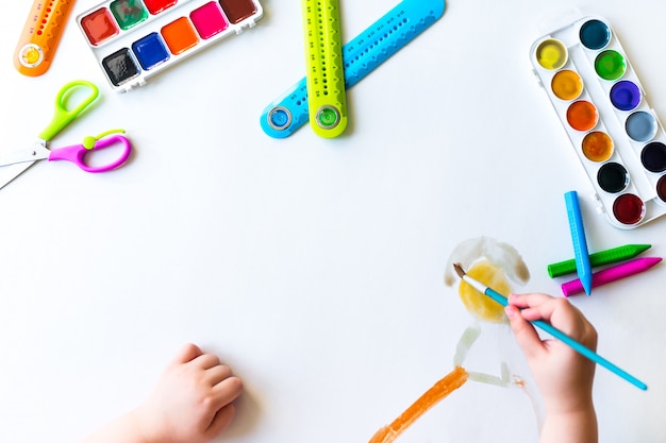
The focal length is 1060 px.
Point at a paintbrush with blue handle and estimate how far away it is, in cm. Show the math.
Location: (553, 331)
Edges: (453, 268), (645, 389)
Size in the image = √((645 - 453)² + (389 - 268)²) = 227 px
Actual size ≈ 16.3 cm
Depth = focal length · actual size / size in the image = 1060 · 16.3 / 227 = 76.1 cm
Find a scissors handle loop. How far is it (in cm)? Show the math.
Location: (83, 153)
Edges: (49, 158), (131, 149)
Size in the image = √((131 - 49)² + (158 - 149)²) = 82 px
Actual size ≈ 6.8 cm
Depth = focal length · actual size / size in the image = 1060 · 6.8 / 82 = 87.9 cm
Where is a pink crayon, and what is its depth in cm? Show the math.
Location: (612, 274)
Edges: (562, 291), (661, 257)
Size in the image = √((661 - 562)² + (291 - 257)²) = 105 px
Actual size ≈ 8.6 cm
Depth = focal length · actual size / size in the image = 1060 · 8.6 / 105 = 86.8 cm
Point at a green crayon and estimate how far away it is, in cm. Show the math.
Location: (599, 258)
Edges: (548, 272), (651, 245)
Size in the image = √((651 - 548)² + (272 - 245)²) = 106 px
Actual size ≈ 8.8 cm
Depth = focal length · actual size / size in the image = 1060 · 8.8 / 106 = 88.0 cm
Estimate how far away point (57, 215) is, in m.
0.88
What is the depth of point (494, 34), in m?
0.89
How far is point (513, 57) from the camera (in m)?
0.89
